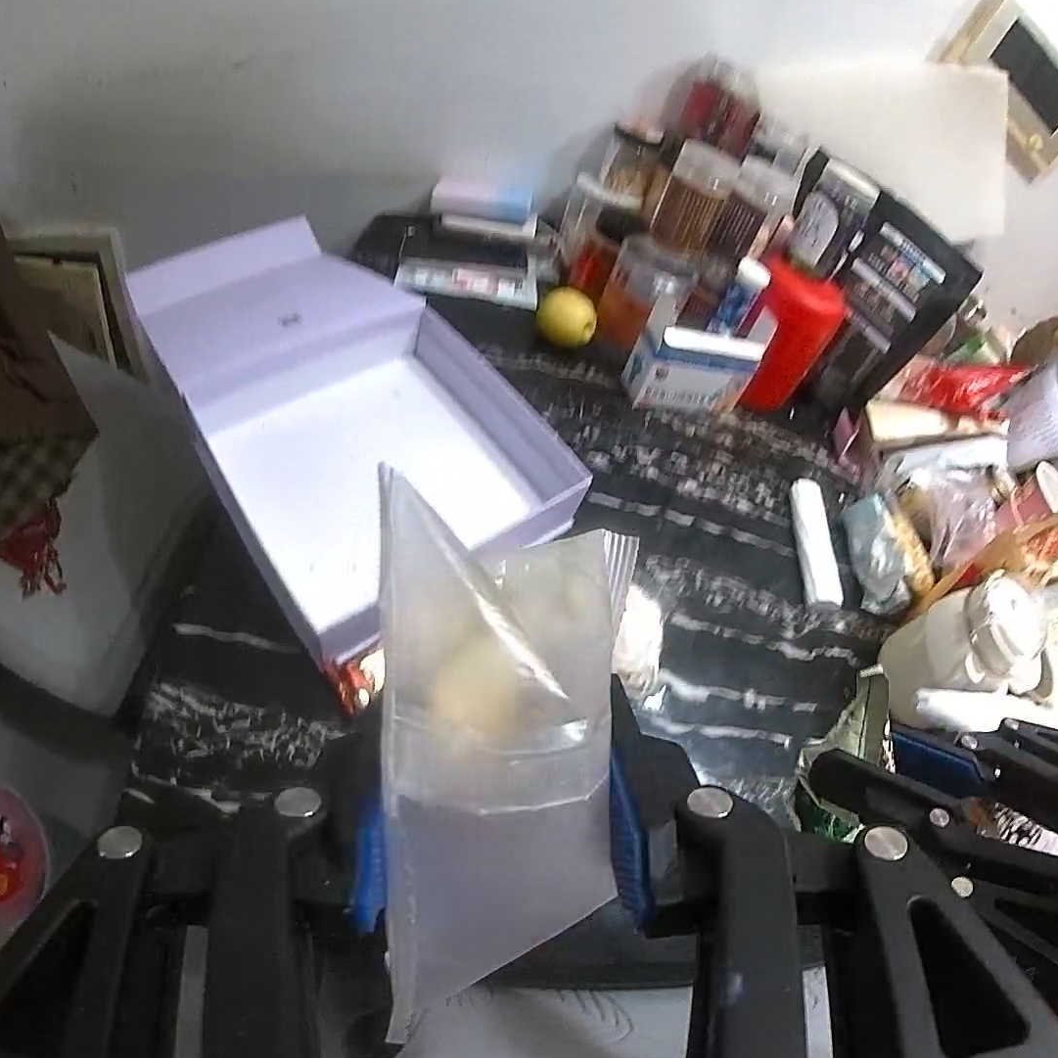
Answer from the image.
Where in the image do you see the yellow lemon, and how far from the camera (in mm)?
<566, 315>, 545 millimeters
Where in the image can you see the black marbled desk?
<715, 477>
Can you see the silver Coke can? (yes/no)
no
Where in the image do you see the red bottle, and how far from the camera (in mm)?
<794, 330>, 504 millimeters
